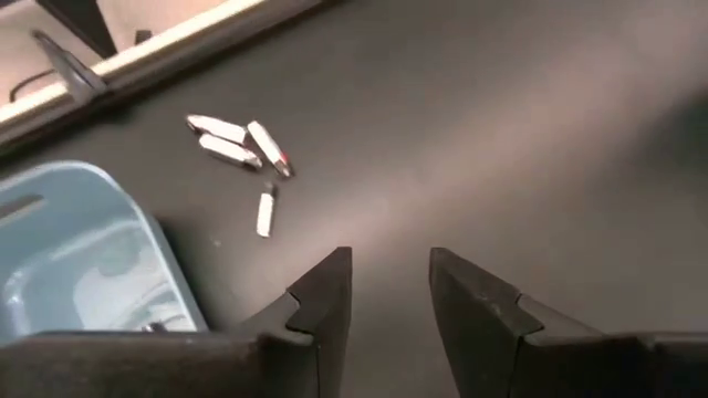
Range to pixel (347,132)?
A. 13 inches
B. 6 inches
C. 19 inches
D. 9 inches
A
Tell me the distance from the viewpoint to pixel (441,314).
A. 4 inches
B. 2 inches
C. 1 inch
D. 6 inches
A
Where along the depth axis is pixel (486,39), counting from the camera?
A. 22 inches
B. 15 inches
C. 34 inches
B
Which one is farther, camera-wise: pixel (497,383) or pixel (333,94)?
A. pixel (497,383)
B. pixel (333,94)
B
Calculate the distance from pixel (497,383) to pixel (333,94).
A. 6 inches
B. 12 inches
B
